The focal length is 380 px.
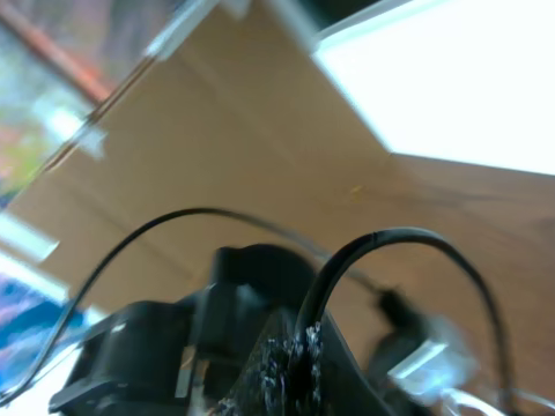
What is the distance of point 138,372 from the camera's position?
0.736ft

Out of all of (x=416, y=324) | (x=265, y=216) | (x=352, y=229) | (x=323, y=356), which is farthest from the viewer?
(x=265, y=216)

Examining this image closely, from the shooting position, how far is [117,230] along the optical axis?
0.91 meters

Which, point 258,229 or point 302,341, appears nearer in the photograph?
point 302,341

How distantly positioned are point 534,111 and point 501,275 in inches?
9.91

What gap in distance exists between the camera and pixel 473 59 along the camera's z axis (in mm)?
544

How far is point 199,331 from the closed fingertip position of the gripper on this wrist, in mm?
133

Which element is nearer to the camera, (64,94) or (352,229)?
(352,229)

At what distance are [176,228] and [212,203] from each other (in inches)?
4.23

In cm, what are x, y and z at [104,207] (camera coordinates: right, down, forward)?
(-40.1, -0.1, 88.6)

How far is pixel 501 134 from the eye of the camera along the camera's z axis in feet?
2.08

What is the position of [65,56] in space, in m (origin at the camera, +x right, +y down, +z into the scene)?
(-0.561, -0.403, 1.005)

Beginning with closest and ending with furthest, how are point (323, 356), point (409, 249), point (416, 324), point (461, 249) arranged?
point (323, 356)
point (416, 324)
point (461, 249)
point (409, 249)

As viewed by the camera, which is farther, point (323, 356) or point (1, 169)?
point (1, 169)

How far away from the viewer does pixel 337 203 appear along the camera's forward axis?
40.83 inches

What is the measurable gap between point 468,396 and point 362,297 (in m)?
0.29

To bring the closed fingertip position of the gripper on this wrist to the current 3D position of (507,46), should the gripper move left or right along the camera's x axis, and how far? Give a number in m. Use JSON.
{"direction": "right", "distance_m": 0.302}

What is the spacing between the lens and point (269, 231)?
100.9cm

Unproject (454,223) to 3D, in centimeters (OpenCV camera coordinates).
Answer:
(33.9, 3.0, 70.2)

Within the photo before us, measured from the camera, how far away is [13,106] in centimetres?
101.2

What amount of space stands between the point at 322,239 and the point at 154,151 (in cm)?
47.3

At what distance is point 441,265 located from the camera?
663 millimetres

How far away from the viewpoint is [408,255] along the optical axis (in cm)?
73.5

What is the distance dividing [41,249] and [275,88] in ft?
2.18

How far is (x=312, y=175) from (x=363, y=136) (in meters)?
0.17

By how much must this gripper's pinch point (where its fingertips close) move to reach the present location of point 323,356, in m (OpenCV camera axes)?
(0.005, -0.006, -0.024)

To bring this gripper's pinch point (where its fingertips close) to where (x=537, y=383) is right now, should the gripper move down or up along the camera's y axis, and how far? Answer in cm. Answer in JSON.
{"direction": "down", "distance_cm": 17.9}
